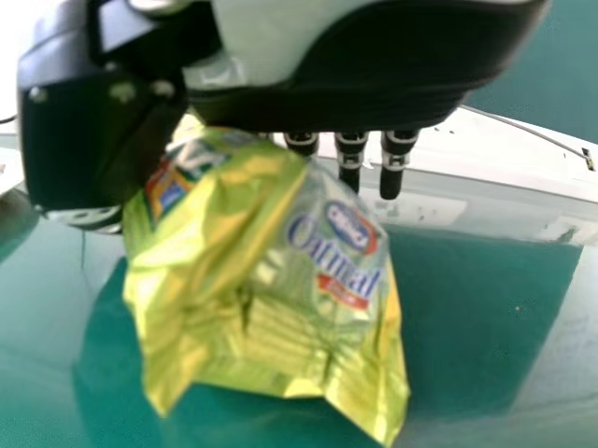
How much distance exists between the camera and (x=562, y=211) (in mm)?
389

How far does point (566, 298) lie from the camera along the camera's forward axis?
0.638 ft

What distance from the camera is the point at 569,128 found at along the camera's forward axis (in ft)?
1.646

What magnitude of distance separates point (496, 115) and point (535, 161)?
90mm

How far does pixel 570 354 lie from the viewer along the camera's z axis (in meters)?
0.150

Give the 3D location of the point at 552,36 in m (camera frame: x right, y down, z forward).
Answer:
(0.381, -0.306, 0.449)

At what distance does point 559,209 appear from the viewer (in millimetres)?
391

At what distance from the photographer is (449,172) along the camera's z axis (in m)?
0.441

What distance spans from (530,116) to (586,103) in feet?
0.408

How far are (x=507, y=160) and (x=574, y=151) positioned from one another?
135mm

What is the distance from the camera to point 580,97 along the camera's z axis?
48.2 cm

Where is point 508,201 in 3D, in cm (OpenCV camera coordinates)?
(22.2, -2.7, 37.9)

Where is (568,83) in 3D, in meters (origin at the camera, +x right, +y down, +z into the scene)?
(0.419, -0.237, 0.476)

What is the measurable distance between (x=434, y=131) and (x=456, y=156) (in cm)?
4.5

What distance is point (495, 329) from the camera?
0.167 meters

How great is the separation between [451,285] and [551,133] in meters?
0.439

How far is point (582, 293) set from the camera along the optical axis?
200mm
